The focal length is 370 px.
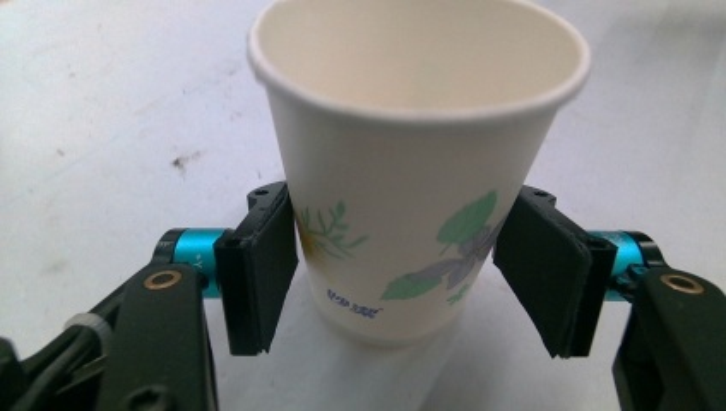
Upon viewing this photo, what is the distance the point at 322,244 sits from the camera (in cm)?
8.0

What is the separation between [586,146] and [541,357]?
0.115 metres

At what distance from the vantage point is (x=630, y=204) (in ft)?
0.525

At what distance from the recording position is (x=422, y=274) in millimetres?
79

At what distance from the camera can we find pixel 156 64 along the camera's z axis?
0.225m

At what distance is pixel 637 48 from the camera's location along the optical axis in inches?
9.73

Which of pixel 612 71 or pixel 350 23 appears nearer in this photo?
pixel 350 23

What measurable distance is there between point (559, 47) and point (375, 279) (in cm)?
6.1

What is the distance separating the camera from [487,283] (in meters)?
0.135

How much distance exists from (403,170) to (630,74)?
0.767 ft

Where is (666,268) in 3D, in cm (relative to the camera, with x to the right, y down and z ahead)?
(5.7, 1.2, 6.9)

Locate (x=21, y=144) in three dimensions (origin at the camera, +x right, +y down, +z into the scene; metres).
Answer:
(-0.164, -0.029, 0.177)

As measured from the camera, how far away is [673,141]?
0.614 ft

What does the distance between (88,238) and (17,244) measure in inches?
1.00

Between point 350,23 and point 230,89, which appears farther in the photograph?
point 230,89

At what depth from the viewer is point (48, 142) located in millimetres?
178

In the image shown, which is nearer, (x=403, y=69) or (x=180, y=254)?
(x=180, y=254)
